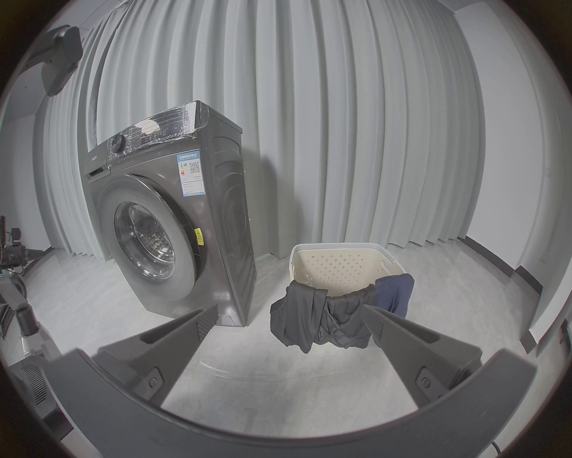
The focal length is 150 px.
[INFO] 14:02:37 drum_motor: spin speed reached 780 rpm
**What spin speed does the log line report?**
780 rpm

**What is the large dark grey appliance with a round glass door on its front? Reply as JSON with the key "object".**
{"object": "washing machine"}

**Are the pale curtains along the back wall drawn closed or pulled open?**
The curtains are drawn closed.

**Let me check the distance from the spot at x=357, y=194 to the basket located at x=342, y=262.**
around 0.560 m

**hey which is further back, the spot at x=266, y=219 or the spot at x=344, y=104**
the spot at x=266, y=219

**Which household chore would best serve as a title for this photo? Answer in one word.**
Laundry

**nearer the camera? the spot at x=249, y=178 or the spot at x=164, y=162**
the spot at x=164, y=162

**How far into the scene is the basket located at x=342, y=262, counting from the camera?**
around 0.638 m

